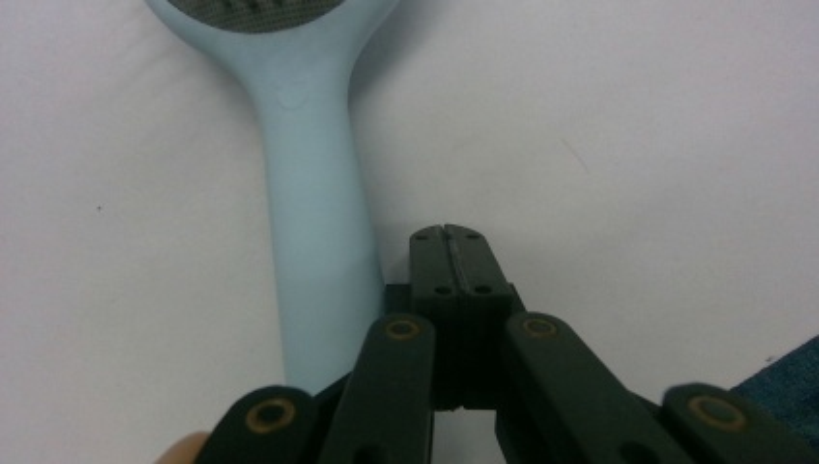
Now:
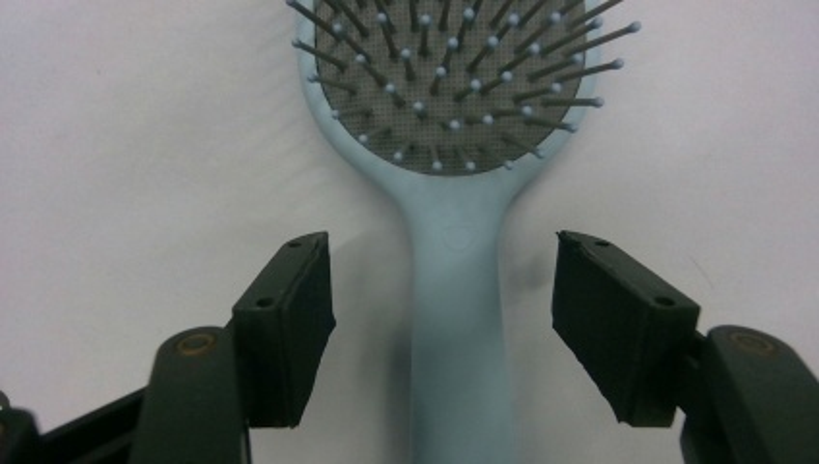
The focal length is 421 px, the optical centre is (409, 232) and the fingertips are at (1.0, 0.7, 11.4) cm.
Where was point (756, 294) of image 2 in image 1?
[635, 177]
